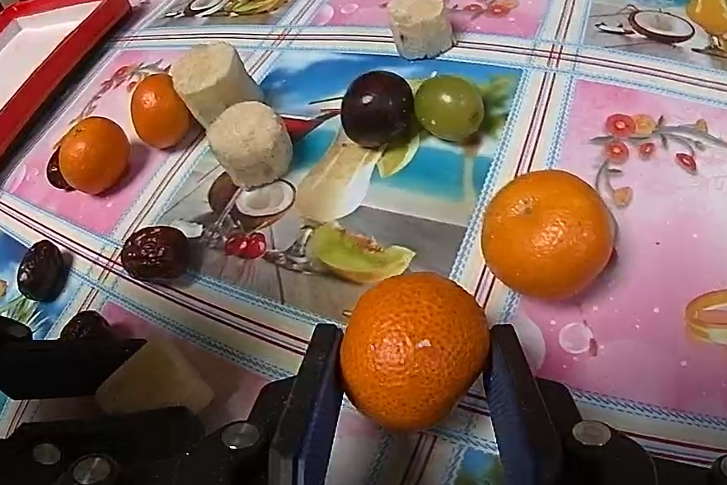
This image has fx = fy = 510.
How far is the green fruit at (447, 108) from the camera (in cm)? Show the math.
True size ≈ 2.5 cm
Endpoints: (415, 108), (483, 108)
Apparent size = 483 - 415 = 68 px
Depth = focal length · true size / apparent size = 510 · 2.5 / 68 = 18.8 cm
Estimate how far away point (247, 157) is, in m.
0.18
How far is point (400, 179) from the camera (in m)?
0.18
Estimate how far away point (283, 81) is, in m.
0.23
